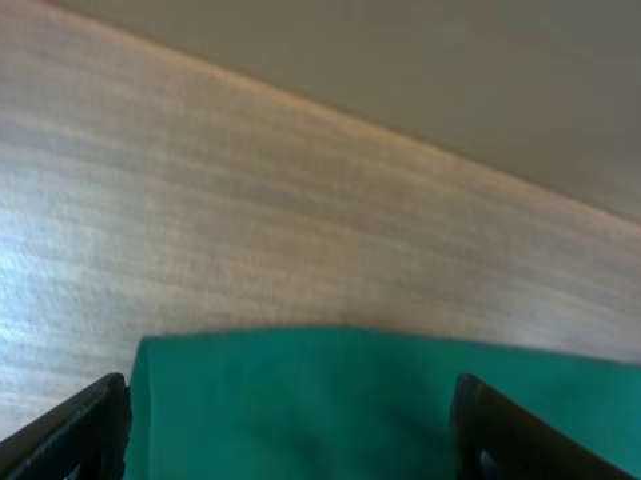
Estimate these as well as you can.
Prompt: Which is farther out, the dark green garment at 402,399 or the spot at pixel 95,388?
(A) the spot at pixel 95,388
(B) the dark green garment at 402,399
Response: (B)

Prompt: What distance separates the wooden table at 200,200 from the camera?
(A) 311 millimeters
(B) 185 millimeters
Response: (A)

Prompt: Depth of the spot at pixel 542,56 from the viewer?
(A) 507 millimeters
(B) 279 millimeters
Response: (B)

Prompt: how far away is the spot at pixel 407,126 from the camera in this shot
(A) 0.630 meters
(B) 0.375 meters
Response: (B)

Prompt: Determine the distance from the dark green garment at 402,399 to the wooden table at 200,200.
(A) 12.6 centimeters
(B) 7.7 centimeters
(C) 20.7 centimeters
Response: (C)

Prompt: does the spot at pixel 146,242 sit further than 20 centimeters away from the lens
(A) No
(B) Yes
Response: (B)

